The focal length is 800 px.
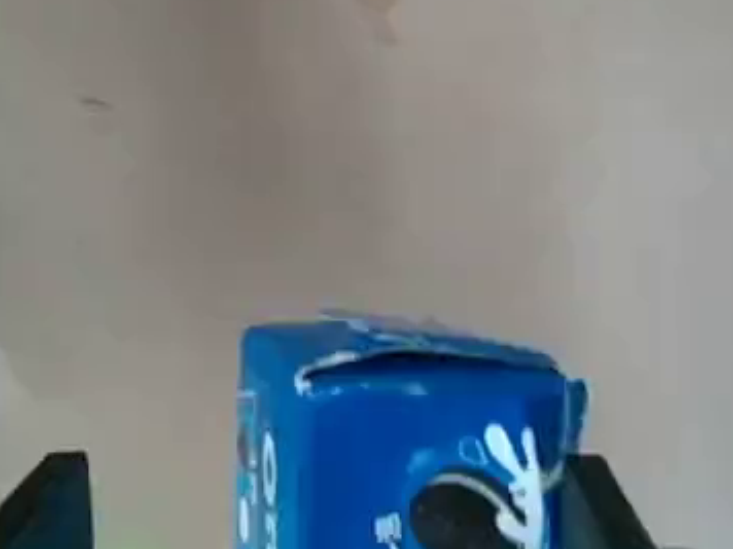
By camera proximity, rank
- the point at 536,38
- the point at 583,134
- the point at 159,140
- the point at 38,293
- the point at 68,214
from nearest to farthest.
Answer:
the point at 536,38
the point at 583,134
the point at 159,140
the point at 68,214
the point at 38,293

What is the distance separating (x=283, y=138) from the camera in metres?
0.52

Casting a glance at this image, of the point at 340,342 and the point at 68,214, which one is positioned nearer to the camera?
the point at 340,342

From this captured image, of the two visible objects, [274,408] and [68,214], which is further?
[68,214]

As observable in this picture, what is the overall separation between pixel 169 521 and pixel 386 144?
43.3 cm

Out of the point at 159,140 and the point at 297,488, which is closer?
the point at 297,488

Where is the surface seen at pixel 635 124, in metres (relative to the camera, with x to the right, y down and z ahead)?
(0.166, -0.093, 0.487)

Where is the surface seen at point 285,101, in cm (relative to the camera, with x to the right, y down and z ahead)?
(-5.2, -11.1, 50.5)

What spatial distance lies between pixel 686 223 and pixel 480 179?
0.454 ft

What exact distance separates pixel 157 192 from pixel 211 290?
3.41 inches

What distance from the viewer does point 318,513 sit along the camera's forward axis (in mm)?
143

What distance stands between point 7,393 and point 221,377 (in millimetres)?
193

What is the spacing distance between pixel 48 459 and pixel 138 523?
670 millimetres

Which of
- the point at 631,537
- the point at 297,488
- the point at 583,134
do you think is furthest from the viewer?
the point at 583,134

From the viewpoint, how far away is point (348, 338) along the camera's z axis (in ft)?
0.50

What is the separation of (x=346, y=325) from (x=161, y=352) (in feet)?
1.65

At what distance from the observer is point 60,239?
1.928 ft

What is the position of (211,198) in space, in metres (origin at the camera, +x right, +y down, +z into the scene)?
(-0.107, -0.053, 0.552)

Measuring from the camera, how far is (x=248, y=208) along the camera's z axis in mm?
554

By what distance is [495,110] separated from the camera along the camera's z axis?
1.615 feet

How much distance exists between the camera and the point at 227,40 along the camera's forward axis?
486mm

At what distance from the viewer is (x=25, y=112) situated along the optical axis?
53.1 cm

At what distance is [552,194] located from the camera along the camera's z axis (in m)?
0.52
